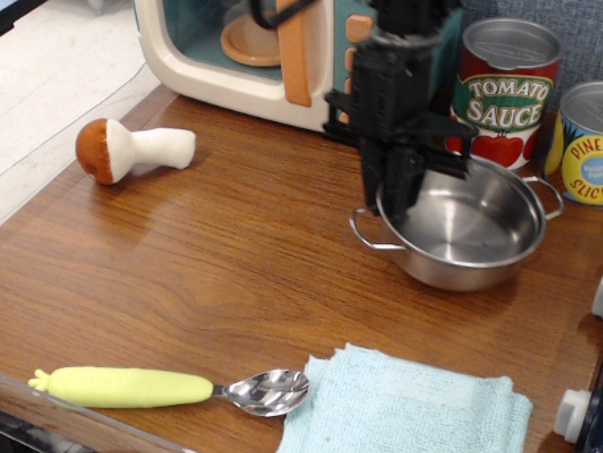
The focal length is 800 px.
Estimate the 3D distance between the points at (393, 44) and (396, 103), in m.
0.031
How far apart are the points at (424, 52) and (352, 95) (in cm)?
4.6
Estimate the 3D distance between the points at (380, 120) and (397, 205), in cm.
6.4
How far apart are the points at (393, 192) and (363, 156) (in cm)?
2.8
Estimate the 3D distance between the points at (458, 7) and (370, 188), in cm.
11.4
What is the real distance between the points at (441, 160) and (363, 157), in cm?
4.9
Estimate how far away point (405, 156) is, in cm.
46.8
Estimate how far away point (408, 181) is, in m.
0.476
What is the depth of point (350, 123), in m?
0.455
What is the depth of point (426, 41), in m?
0.435
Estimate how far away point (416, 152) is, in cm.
46.8
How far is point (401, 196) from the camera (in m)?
0.484
